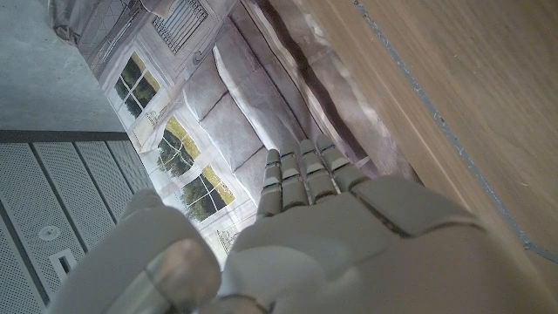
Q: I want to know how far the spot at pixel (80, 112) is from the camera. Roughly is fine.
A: 1317 mm
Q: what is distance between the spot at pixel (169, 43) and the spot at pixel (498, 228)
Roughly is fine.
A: 974 mm
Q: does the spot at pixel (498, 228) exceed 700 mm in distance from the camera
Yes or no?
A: no
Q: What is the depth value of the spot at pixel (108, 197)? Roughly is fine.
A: 1298 mm
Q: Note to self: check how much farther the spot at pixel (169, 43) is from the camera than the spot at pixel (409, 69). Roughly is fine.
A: 459 mm
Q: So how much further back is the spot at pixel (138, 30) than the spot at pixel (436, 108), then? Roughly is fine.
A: 504 mm
